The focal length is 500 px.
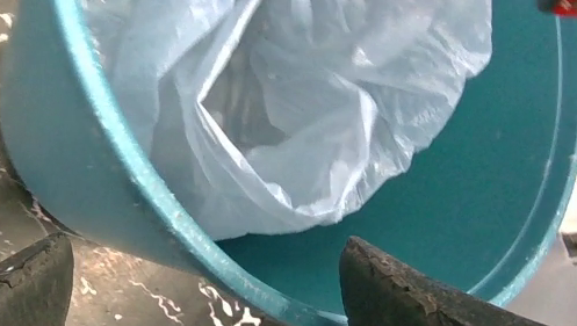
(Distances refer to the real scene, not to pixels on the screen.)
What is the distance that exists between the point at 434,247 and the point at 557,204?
2.04 inches

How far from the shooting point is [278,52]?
0.605 ft

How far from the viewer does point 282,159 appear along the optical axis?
184 mm

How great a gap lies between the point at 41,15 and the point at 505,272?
187mm

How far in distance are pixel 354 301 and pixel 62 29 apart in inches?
3.90

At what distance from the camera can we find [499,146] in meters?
0.26

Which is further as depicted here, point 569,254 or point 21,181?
point 569,254

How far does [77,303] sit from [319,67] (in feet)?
0.90

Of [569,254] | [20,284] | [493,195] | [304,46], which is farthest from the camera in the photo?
[569,254]

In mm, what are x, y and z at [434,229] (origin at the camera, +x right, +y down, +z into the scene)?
(68, 32, 249)

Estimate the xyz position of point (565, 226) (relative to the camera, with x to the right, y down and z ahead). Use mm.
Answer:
(242, 57, 480)

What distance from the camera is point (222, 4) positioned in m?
0.15

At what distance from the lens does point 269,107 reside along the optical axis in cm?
19.2

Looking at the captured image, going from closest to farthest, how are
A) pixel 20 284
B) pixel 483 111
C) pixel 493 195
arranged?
pixel 20 284
pixel 493 195
pixel 483 111

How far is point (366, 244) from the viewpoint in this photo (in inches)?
5.36

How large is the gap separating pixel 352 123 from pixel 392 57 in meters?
0.03

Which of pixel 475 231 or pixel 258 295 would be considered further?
pixel 475 231

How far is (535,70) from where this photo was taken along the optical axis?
10.33 inches

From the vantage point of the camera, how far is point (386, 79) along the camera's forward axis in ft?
0.61

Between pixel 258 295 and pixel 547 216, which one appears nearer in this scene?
pixel 258 295

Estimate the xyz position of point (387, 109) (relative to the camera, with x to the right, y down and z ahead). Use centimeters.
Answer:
(3.5, -1.9, 19.1)

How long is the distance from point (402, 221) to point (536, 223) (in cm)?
5.9

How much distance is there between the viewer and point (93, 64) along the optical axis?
0.11 meters
